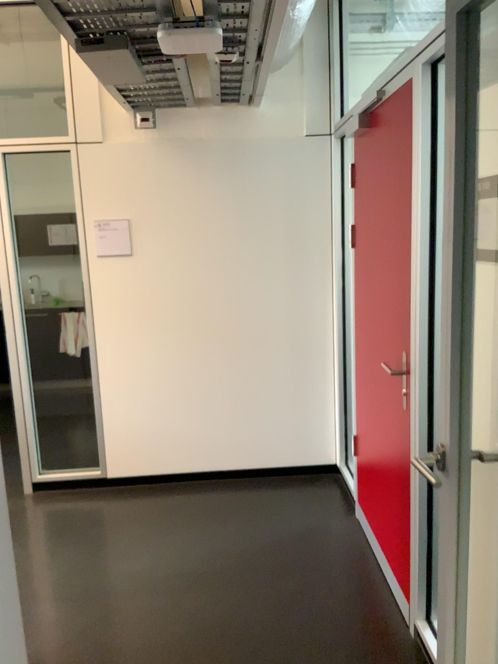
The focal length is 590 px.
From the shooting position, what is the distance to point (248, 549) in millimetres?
3008

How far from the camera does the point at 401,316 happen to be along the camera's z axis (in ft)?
7.84

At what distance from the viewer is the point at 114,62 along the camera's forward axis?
7.23 feet

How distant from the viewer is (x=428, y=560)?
2.11 metres

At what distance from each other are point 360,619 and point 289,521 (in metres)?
0.90

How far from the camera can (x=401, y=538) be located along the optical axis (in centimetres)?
252

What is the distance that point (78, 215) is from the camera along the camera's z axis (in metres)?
3.57

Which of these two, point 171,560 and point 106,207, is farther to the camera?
point 106,207

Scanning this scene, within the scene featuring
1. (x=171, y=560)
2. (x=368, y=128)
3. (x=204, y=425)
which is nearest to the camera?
(x=368, y=128)

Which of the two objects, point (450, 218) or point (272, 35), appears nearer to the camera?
point (450, 218)

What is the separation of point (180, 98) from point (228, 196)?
81 cm

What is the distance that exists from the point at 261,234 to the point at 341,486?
1.64m

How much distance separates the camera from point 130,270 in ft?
11.8

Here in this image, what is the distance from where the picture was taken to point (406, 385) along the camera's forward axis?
7.76 feet

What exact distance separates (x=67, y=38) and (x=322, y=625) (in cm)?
244

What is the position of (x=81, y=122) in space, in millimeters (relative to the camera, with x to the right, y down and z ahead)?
(-984, -1230, 3447)

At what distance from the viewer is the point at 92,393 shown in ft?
12.2

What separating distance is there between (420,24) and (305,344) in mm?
1865

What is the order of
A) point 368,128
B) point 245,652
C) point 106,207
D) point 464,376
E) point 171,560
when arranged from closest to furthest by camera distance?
1. point 464,376
2. point 245,652
3. point 368,128
4. point 171,560
5. point 106,207

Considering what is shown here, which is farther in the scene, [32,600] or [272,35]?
[32,600]

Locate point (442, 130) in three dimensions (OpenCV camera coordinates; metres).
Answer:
(0.56, -0.59, 1.70)

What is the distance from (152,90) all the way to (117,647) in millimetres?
2416

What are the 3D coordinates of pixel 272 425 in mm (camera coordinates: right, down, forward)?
(155, 610, 3803)
